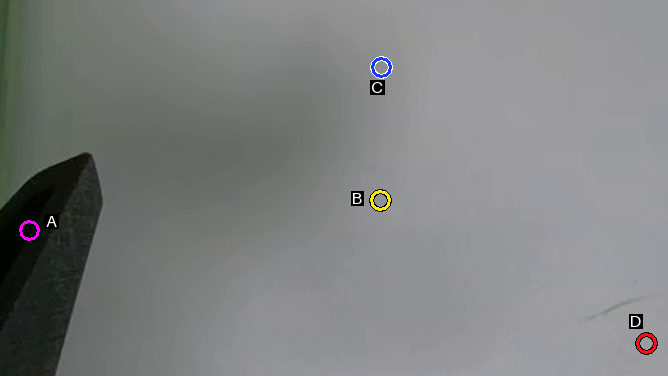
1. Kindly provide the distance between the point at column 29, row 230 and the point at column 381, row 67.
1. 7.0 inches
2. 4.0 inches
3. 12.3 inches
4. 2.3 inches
1.
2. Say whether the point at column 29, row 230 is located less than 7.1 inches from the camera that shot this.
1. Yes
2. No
1.
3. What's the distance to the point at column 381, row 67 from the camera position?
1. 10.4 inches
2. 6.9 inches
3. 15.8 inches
1.
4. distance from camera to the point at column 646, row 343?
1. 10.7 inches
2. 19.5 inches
1.
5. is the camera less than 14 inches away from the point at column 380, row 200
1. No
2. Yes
2.
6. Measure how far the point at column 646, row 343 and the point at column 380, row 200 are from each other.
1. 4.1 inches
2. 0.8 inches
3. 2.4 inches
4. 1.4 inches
1.
